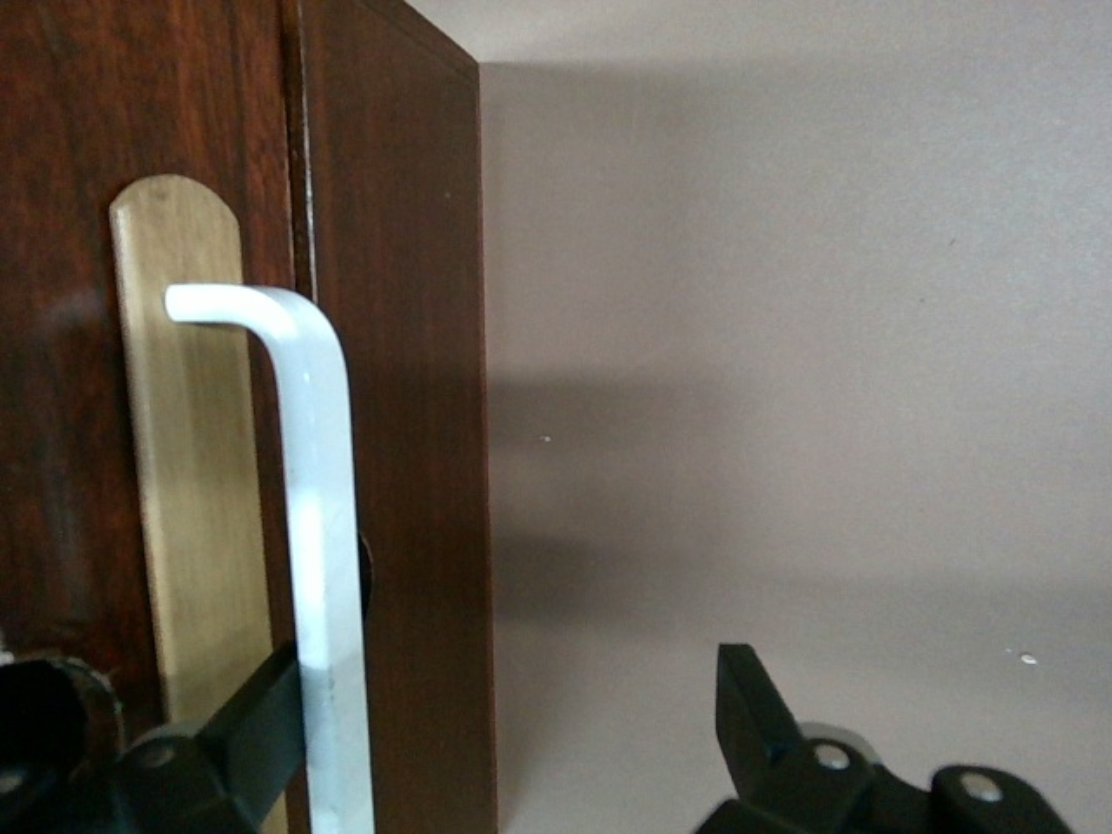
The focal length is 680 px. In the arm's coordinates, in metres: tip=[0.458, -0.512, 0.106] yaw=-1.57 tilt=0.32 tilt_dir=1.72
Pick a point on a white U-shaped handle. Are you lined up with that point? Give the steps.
White U-shaped handle: pixel (291, 325)
Going straight down, the gripper lands at: (624, 540)
Gap right in the picture: about -0.027 m
Gap up in the picture: about 0.086 m
Picture right, in the arm's axes = (cos(yaw), sin(yaw)) = (cos(-1.57), sin(-1.57)) = (0.001, -1.000)
Picture up, in the arm's axes = (-sin(yaw), cos(yaw)) = (1.000, 0.001)
Move = gap right * picture right + gap up * picture up = -0.027 * (0.001, -1.000) + 0.086 * (1.000, 0.001) = (0.086, 0.027) m
New position = tip + move = (0.458, -0.512) + (0.086, 0.027) = (0.544, -0.485) m
Distance to move = sqrt(0.086^2 + 0.027^2) = 0.090 m
Lined up (within 0.02 m)? 0.090 >= 0.02, so no
